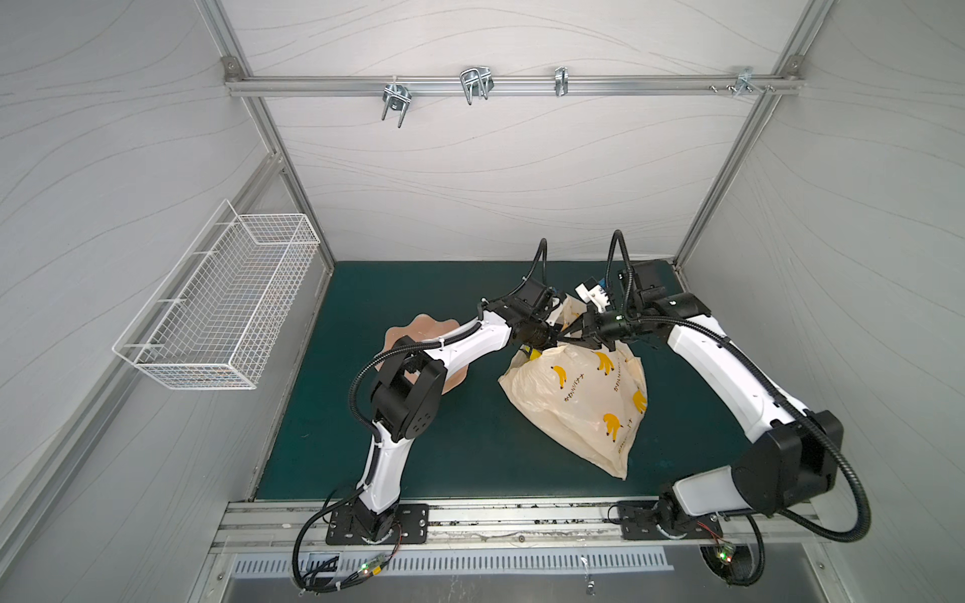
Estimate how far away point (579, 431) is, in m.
0.75
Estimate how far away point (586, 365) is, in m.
0.77
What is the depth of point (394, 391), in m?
0.54
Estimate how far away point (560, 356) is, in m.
0.74
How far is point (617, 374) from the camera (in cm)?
81.1
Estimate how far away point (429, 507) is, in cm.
78.2
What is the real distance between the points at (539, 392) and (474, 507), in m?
0.29
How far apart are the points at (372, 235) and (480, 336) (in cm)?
72.8
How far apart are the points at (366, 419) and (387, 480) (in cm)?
15.4
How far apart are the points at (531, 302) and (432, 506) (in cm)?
48.5
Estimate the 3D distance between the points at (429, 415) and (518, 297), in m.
0.31
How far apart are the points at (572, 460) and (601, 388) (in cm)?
17.7
